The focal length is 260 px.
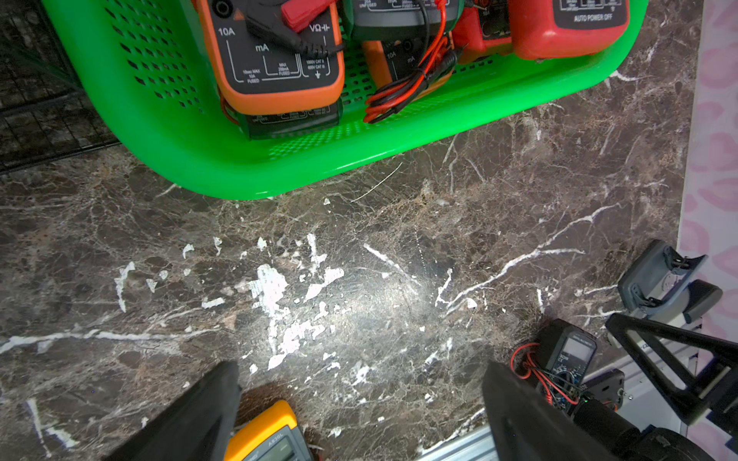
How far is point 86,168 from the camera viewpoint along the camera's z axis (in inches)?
7.77

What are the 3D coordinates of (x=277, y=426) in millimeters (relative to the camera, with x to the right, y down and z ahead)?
(-78, 173, 243)

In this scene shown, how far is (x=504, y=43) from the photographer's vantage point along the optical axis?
0.217 metres

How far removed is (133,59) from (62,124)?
11.3 centimetres

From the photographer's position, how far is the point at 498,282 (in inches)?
13.00

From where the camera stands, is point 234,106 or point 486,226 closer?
point 234,106

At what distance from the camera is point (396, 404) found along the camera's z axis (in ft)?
1.041

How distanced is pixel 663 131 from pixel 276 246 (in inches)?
21.59

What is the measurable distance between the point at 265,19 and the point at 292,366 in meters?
0.274

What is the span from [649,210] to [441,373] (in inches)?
15.49

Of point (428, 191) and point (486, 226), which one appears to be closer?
point (428, 191)

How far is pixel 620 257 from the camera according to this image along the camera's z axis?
0.389 metres

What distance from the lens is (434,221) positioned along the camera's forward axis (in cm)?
28.9

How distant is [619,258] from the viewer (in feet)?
1.278

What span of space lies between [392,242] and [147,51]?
0.232m

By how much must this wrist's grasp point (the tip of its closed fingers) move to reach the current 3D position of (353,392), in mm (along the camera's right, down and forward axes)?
(-8, 125, 202)

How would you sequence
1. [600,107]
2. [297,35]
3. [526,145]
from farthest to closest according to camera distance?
[600,107]
[526,145]
[297,35]

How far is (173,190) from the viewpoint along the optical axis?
21.6cm

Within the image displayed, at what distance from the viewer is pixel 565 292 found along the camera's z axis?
14.47 inches

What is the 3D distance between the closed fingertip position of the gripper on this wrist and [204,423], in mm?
50

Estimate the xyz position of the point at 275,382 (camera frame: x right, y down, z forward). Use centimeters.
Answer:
(-8.9, 14.9, 26.9)

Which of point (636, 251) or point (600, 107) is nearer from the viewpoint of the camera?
point (600, 107)

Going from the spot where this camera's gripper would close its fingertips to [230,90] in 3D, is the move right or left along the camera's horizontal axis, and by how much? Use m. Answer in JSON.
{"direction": "left", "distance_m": 0.073}

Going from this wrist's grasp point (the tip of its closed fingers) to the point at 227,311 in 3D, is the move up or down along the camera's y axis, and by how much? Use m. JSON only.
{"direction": "down", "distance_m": 0.021}

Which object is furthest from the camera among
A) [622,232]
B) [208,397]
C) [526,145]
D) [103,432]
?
[622,232]

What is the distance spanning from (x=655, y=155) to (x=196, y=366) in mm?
637

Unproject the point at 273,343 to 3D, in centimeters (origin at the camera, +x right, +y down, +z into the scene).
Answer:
(-8.9, 10.8, 26.1)
